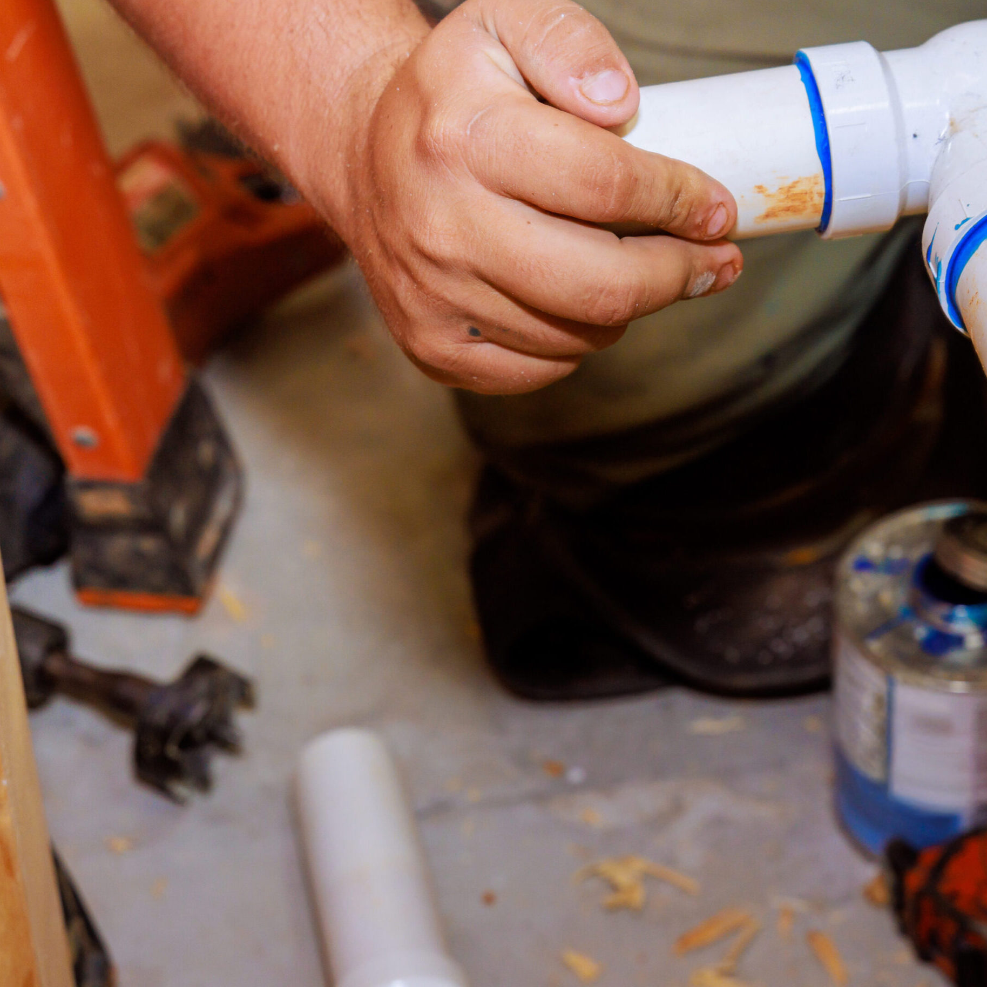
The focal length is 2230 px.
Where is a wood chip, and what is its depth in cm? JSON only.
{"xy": [632, 879], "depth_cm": 83.1}
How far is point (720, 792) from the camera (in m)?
0.869
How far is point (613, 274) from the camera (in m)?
0.559
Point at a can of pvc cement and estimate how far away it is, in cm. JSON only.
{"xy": [954, 675], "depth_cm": 76.1}
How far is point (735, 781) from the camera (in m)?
0.873
